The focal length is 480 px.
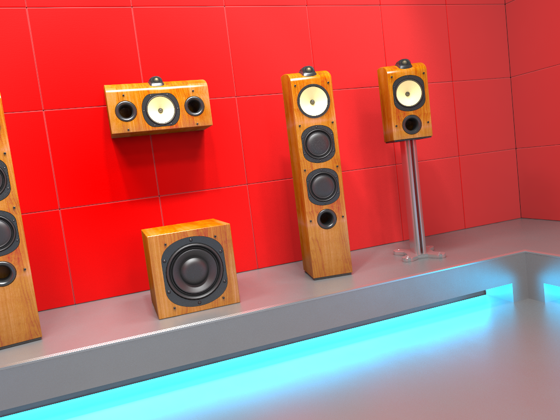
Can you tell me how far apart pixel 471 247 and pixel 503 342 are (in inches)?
31.7

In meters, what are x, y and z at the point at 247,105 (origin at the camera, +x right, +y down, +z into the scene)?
(-0.19, -0.60, 2.77)

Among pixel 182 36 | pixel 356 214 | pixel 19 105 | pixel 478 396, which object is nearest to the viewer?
pixel 478 396

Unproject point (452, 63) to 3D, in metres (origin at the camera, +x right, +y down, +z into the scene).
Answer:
(1.15, -0.98, 3.23)

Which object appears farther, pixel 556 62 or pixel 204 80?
pixel 556 62

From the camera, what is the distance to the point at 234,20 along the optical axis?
272 centimetres

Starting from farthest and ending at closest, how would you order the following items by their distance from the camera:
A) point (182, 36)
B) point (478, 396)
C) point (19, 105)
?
1. point (182, 36)
2. point (19, 105)
3. point (478, 396)

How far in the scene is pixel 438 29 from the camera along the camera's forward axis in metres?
3.18

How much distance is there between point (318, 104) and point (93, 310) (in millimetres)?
1479

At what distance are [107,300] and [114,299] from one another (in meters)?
0.04

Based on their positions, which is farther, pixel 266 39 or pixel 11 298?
pixel 266 39

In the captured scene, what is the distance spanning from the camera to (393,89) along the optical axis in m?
2.49

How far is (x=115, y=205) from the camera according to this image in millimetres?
2556

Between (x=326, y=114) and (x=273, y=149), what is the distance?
1.84ft

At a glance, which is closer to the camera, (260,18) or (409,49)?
(260,18)

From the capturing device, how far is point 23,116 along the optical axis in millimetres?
2393

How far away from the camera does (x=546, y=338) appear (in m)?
2.00

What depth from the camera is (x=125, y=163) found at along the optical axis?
8.41 ft

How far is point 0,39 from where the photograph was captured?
7.69 feet

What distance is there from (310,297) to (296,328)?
143 millimetres

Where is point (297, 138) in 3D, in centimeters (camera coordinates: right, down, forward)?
(8, -35, 234)

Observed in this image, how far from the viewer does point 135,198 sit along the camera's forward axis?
259 centimetres

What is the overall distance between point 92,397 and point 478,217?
2654 millimetres
